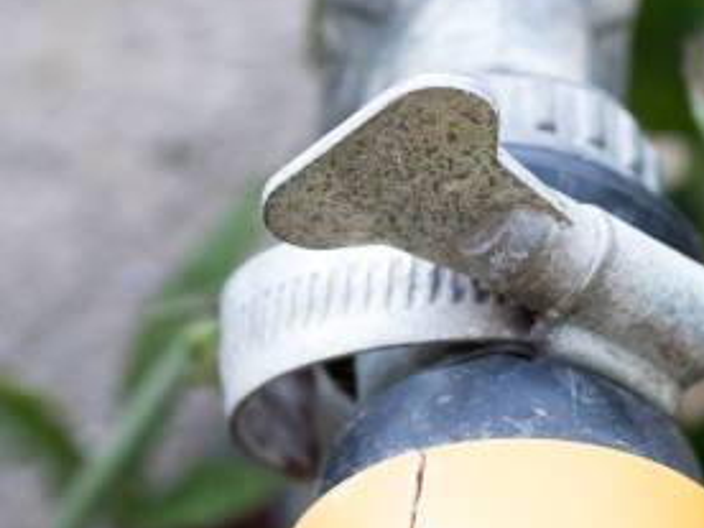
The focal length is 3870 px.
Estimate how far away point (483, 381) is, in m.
0.330
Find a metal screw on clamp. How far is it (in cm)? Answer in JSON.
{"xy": [508, 235], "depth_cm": 32.3}
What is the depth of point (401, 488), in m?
0.317
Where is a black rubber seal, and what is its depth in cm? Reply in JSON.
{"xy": [503, 414], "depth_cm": 32.4}
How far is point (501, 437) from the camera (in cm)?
32.0
